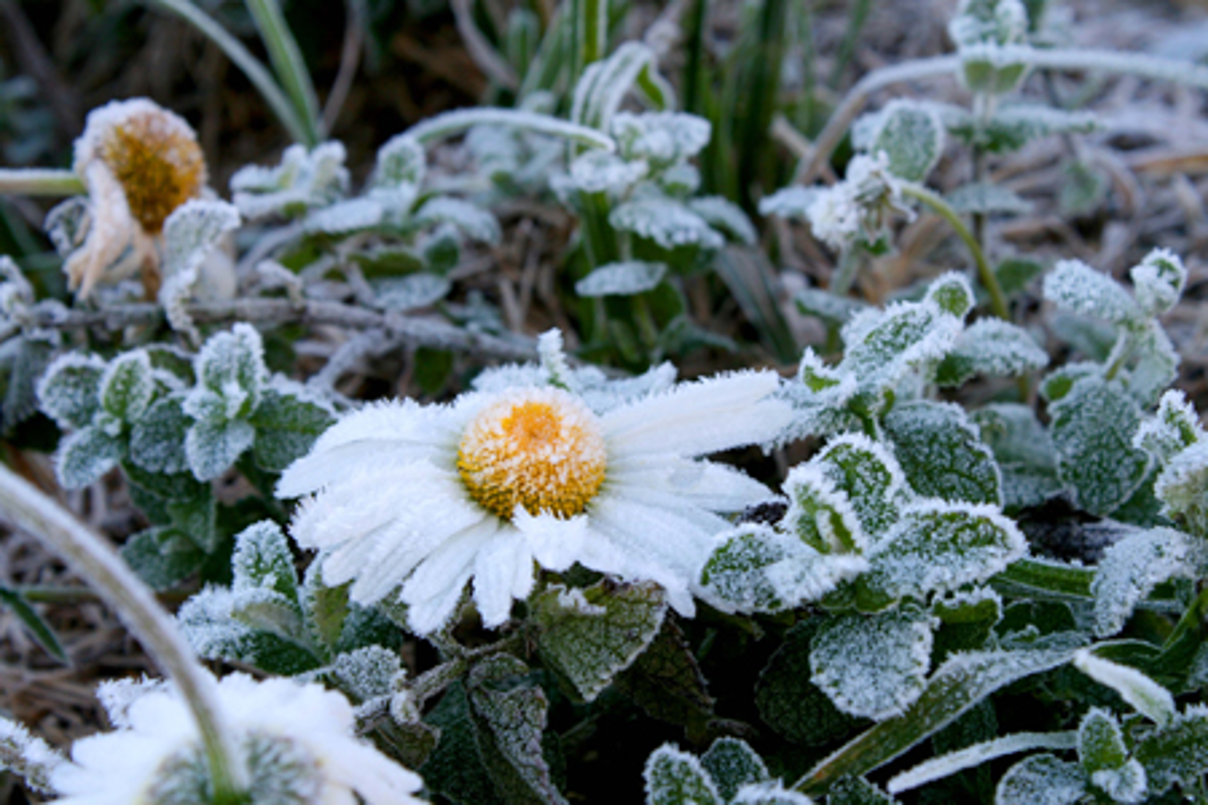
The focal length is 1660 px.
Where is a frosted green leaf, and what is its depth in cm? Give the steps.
Location: (932, 709)
Endpoints: (795, 787), (1064, 645)
Size in pixels = sqrt((1064 - 795)^2 + (787 - 645)^2) = 304 px
Real size: about 2.8 cm
Depth = focal length * real size / size in pixels = 1660 * 2.8 / 304 = 15.3 cm
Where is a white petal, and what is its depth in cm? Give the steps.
Location: (701, 417)
Endpoints: (605, 433), (787, 403)
Size in pixels = sqrt((787 - 605)^2 + (433 - 403)^2) = 184 px
Real size: about 1.8 cm
Depth = focal length * real size / size in pixels = 1660 * 1.8 / 184 = 16.2 cm
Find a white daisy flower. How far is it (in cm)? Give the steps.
Location: (530, 487)
Endpoints: (293, 524), (787, 422)
Size in pixels = sqrt((787 - 293)^2 + (524 - 422)^2) = 504 px
Real size: about 4.8 cm
Depth = focal length * real size / size in pixels = 1660 * 4.8 / 504 = 15.8 cm
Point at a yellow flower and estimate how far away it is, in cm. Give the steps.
Location: (132, 189)
Endpoints: (84, 296), (154, 105)
Size in pixels = sqrt((154 - 84)^2 + (296 - 105)^2) = 203 px
Real size: about 2.5 cm
Depth = focal length * real size / size in pixels = 1660 * 2.5 / 203 = 20.4 cm
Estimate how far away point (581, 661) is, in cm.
15.2
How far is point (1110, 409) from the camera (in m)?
0.185
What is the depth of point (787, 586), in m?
0.147
